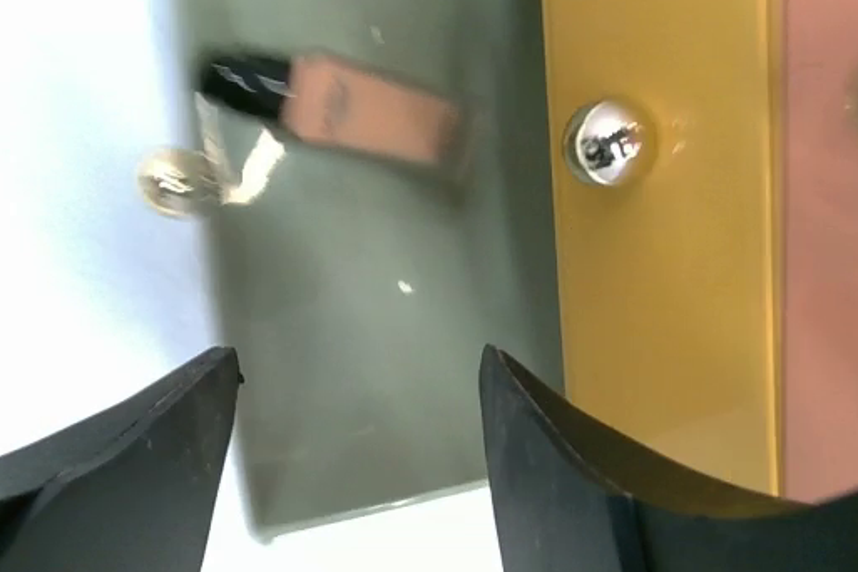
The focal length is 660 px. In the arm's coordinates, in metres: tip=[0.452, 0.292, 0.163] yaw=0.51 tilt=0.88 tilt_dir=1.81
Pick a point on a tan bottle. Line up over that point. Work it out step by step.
Tan bottle: pixel (326, 99)
Spot straight below the gripper: (273, 316)
Offset right in the image ~ 0.012 m
Offset up in the image ~ 0.080 m
Image right, in the arm's axes = (cos(yaw), sin(yaw)) = (cos(0.51), sin(0.51)) = (0.873, 0.488)
Image up, in the arm's axes = (-sin(yaw), cos(yaw)) = (-0.488, 0.873)
Move = offset right * image right + offset up * image up = 0.012 * (0.873, 0.488) + 0.080 * (-0.488, 0.873) = (-0.029, 0.076) m
Target = tip + move = (0.452, 0.292) + (-0.029, 0.076) = (0.423, 0.368) m
Distance to move = sqrt((-0.029)**2 + 0.076**2) = 0.081 m
Lined up to begin with (within 0.02 m)? 0.081 >= 0.02, so no
